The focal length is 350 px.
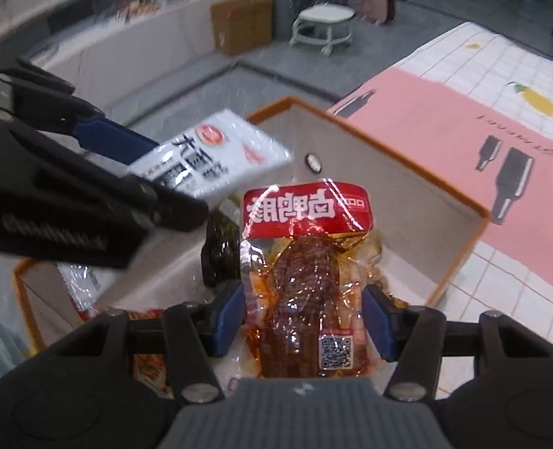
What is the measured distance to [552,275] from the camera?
0.961ft

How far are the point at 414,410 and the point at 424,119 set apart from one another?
498mm

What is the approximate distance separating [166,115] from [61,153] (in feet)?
4.073

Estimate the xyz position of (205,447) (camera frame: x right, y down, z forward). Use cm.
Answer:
(-1.1, 3.3, 4.4)

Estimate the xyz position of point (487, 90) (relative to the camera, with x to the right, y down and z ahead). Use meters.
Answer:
(0.380, -0.242, 0.528)

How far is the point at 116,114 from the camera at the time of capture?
127.6cm

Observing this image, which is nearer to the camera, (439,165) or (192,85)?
(439,165)

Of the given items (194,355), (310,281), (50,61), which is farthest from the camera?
(50,61)

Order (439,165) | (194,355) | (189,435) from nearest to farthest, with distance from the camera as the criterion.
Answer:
(189,435)
(194,355)
(439,165)

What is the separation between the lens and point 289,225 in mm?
157

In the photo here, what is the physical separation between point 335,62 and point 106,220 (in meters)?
1.519

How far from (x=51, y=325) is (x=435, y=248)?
0.303 metres

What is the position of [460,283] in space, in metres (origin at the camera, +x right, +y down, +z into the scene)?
(0.175, 0.058, 0.306)

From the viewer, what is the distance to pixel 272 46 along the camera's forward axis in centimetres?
155.0

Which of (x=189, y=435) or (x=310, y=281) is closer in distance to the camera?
(x=189, y=435)

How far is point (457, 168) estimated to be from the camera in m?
0.402

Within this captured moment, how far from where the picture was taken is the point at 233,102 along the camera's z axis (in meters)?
1.242

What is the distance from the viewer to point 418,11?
6.418 ft

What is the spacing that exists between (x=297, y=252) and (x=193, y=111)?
1.197 meters

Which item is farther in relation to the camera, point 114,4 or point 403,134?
point 114,4

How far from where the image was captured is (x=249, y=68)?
141.3cm

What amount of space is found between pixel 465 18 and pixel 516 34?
0.409 m

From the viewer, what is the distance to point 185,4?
1304mm
